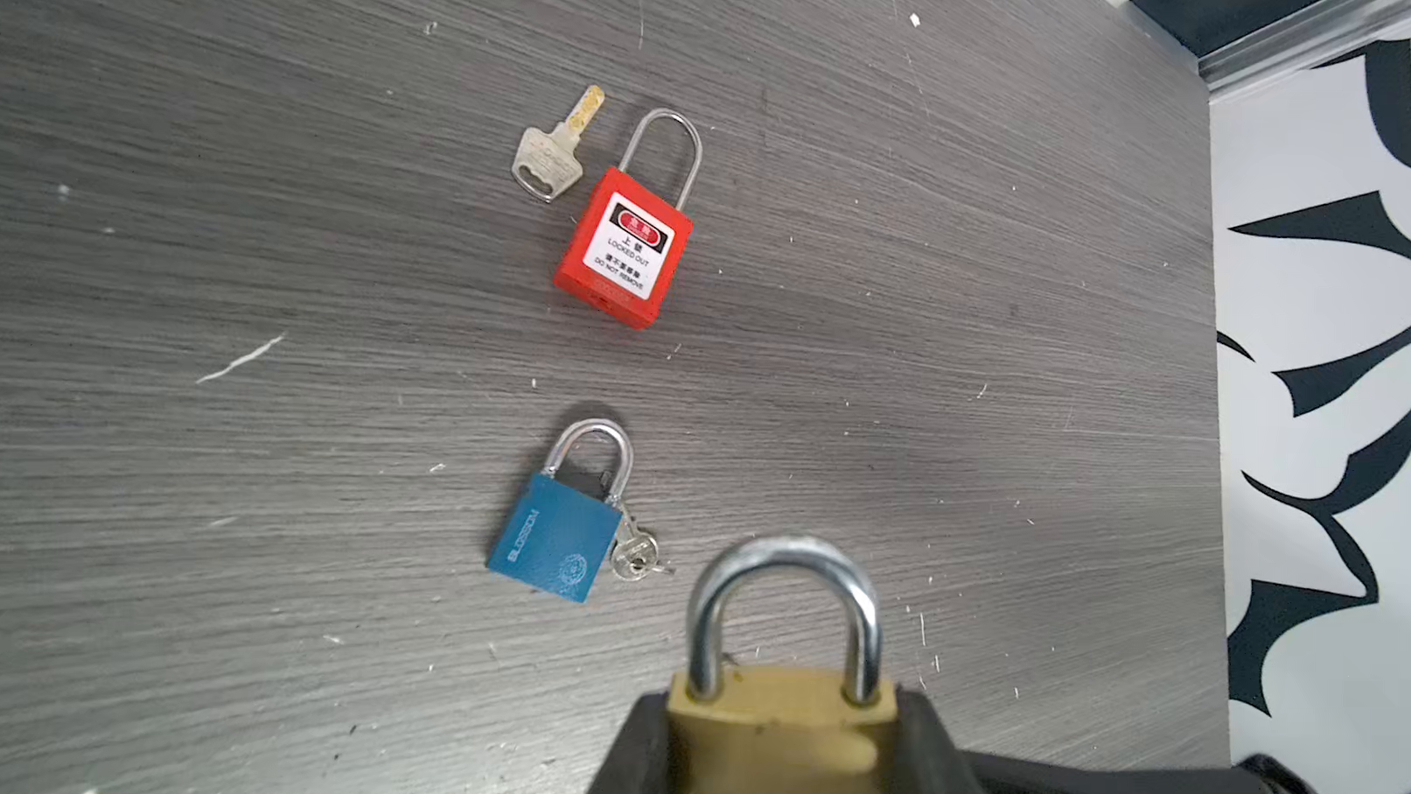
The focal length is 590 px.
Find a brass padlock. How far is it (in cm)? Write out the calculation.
Location: (786, 735)
Edge pixels: (669, 695), (894, 695)
Span in pixels = 894 − 669 = 225 px
Actual span ≈ 3.4 cm
Depth = focal length × actual span / span in pixels = 590 × 3.4 / 225 = 8.9 cm
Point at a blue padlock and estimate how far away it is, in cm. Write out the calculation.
Location: (559, 535)
Edge pixels: (529, 484), (617, 527)
Span in pixels = √((617 − 529)² + (527 − 484)²) = 98 px
Actual span ≈ 3.5 cm
Depth = focal length × actual span / span in pixels = 590 × 3.5 / 98 = 21.1 cm
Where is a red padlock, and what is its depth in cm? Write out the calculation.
Location: (618, 269)
Edge pixels: (593, 191), (688, 235)
Span in pixels = √((688 − 593)² + (235 − 191)²) = 105 px
Actual span ≈ 3.9 cm
Depth = focal length × actual span / span in pixels = 590 × 3.9 / 105 = 21.9 cm
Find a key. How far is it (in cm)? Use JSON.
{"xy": [548, 163], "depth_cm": 23.1}
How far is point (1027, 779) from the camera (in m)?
0.121
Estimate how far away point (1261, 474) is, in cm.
56.8
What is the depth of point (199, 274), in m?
0.176
